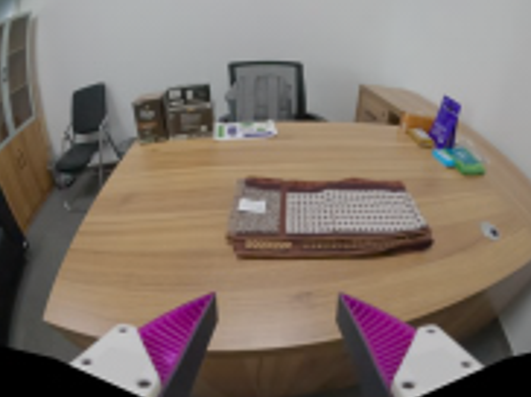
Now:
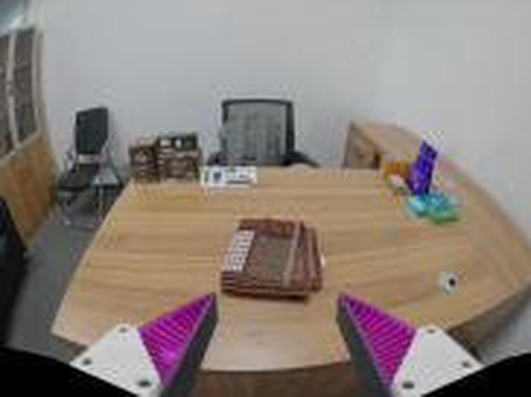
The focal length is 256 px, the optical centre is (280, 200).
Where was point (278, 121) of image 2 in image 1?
[289, 82]
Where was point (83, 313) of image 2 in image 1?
[81, 291]
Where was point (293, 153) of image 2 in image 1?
[305, 114]
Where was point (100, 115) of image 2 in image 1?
[97, 91]
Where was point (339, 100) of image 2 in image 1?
[346, 65]
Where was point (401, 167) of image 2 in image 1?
[423, 121]
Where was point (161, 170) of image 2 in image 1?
[170, 126]
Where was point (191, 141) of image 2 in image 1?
[203, 92]
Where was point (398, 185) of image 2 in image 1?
[422, 138]
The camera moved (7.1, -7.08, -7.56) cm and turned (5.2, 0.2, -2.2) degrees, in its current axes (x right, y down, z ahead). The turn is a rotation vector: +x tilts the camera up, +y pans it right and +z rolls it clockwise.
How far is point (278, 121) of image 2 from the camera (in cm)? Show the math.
Same point in image 1: (289, 82)
Lens distortion: too large to triangulate
Depth by eye ~ 142.6 cm
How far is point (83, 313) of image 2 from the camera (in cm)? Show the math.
Same point in image 1: (81, 291)
Lens distortion: too large to triangulate
Depth by eye ~ 36.8 cm
